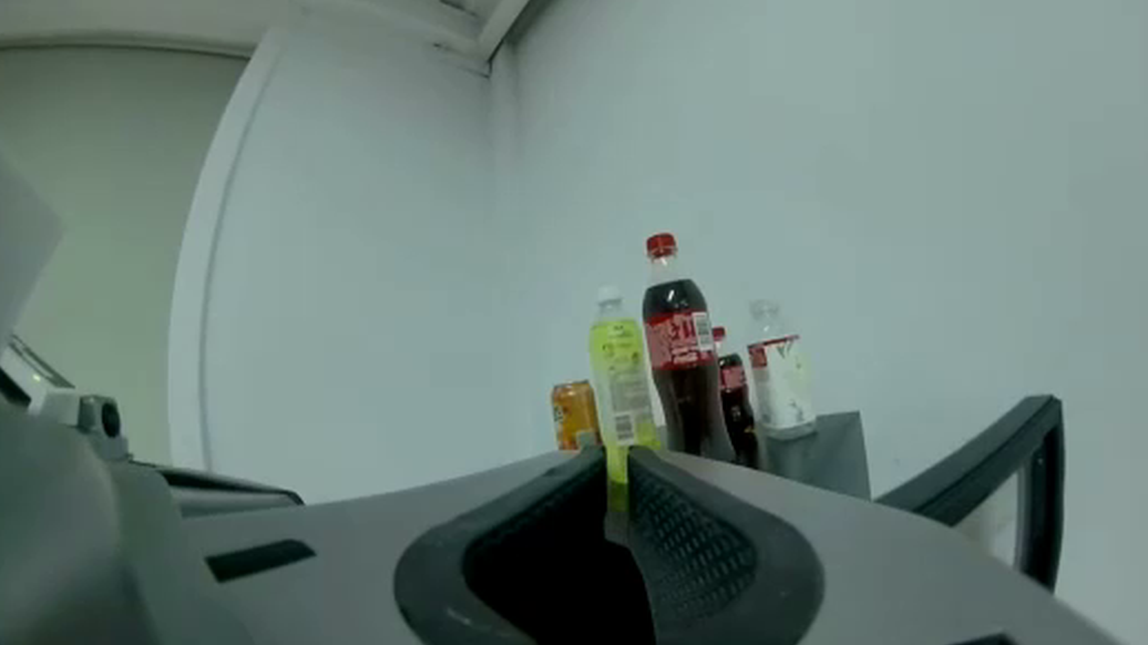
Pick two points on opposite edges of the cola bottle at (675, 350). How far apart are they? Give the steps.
True size ≈ 5.7 cm
Endpoints: (649, 356), (712, 344)
Size in pixels = √((712 − 649)² + (356 − 344)²) = 64 px
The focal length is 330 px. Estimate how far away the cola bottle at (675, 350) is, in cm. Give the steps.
Distance from the camera = focal length × true size ÷ size in pixels = 330 × 5.7 ÷ 64 = 29.4 cm
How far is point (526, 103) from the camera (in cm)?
126.5
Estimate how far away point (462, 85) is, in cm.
132.9
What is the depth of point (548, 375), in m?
1.008
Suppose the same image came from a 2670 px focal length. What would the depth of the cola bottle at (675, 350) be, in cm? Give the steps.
Distance from the camera = focal length × true size ÷ size in pixels = 2670 × 5.7 ÷ 64 = 237.8 cm
